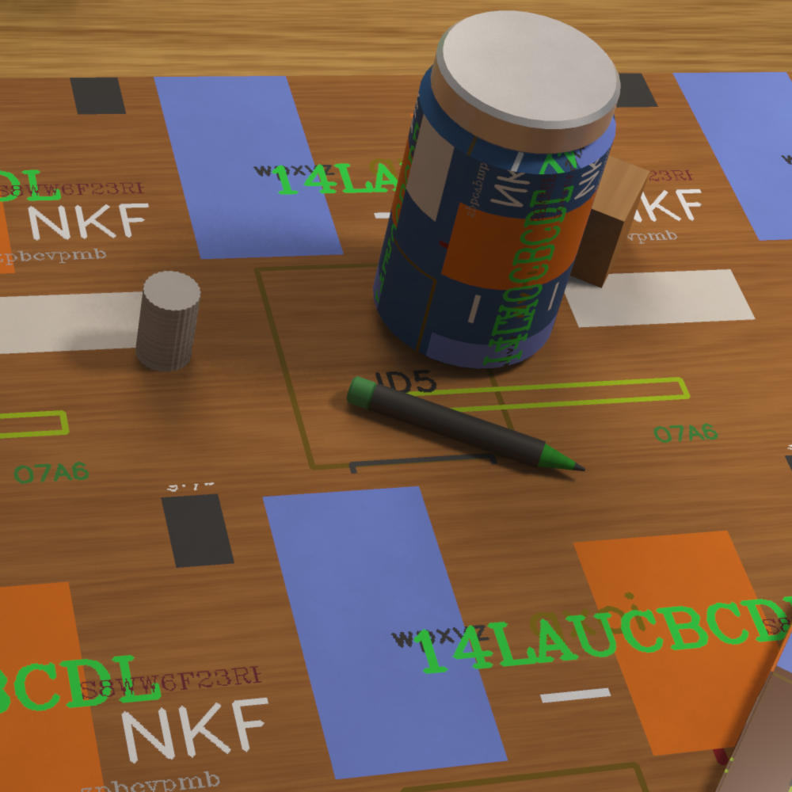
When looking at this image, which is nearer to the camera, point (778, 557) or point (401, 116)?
point (778, 557)

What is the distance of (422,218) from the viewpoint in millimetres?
766

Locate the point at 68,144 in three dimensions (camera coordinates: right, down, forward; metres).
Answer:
(-0.135, -0.104, 0.860)

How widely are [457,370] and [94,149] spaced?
182 mm

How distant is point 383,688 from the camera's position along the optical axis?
69.7 cm

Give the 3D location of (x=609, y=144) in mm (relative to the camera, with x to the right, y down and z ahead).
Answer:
(77, -91, 752)

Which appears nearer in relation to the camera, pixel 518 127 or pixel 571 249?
pixel 518 127

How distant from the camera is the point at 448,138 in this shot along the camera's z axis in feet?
2.420

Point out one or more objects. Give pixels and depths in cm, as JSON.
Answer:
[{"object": "pen", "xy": [456, 425], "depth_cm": 77.5}, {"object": "jar", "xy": [496, 188], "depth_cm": 73.9}]

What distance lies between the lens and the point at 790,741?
2.262 feet

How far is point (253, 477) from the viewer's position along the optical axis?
75.1 cm

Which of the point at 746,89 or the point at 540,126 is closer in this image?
the point at 540,126

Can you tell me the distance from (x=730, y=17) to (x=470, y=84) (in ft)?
5.111

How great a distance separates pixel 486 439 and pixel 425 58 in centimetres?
134.9

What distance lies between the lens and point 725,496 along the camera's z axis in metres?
0.787

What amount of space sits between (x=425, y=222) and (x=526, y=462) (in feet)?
0.317

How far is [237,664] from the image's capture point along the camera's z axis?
27.27 inches

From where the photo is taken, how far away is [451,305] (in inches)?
30.76
